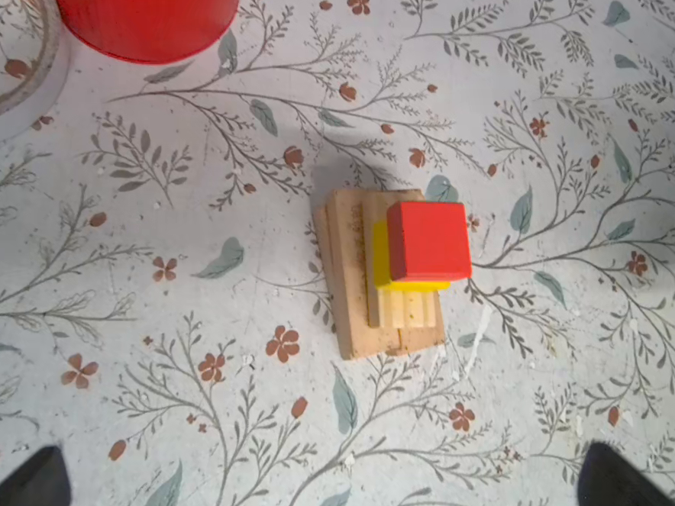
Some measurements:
Input: Find the depth of the point at (x=611, y=237). Report lengths in inches.
Output: Maybe 13.7 in.
Input: Of the two, the point at (x=386, y=288) and the point at (x=645, y=234), which one is farther back?
Output: The point at (x=645, y=234), I'd say.
Input: How far does the point at (x=279, y=238) sit from the point at (x=386, y=288) (inches)?
Output: About 2.7 in, straight-line.
